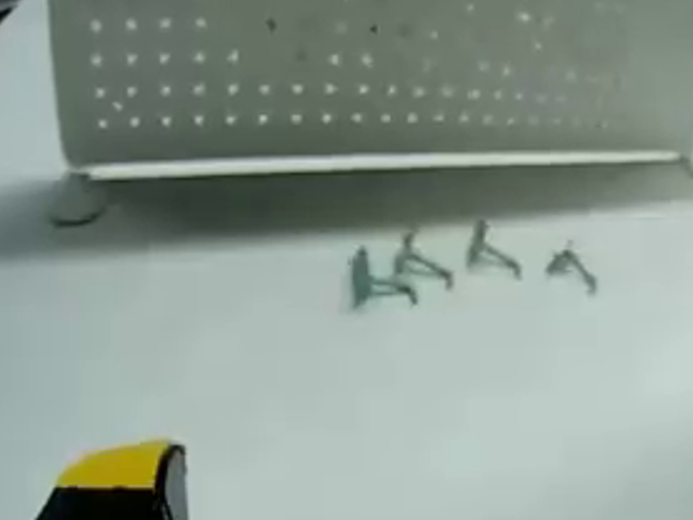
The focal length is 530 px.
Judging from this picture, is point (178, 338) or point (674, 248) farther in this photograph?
point (674, 248)

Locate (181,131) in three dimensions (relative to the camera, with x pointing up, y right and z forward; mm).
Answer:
(95, -132, 393)

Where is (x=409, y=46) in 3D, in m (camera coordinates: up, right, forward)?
(0.166, 0.044, 0.389)

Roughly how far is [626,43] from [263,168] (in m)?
0.364

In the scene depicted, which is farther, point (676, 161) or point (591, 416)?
point (676, 161)

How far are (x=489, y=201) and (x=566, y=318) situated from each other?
0.455ft

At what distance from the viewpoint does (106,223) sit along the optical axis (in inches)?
14.56

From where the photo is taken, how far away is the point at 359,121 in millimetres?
429

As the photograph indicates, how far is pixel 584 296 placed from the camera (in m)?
0.381

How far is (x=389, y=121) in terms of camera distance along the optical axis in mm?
436

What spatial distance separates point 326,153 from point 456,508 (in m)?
0.300

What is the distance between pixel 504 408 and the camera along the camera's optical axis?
11.94 inches

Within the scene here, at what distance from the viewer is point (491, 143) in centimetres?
48.5

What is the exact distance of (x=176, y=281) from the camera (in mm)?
344

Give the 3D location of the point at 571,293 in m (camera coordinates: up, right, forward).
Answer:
(-0.028, 0.170, 0.380)

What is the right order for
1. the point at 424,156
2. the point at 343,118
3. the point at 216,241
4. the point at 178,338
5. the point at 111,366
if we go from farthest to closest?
the point at 424,156, the point at 343,118, the point at 216,241, the point at 178,338, the point at 111,366

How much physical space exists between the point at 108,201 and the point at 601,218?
434 mm

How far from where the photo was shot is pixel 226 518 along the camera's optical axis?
0.239 meters

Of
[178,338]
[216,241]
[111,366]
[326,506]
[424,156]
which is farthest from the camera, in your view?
[424,156]

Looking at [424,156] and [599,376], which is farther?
[424,156]

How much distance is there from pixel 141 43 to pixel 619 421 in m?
0.409

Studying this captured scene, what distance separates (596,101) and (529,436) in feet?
1.177

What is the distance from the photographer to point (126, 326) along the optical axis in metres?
0.312
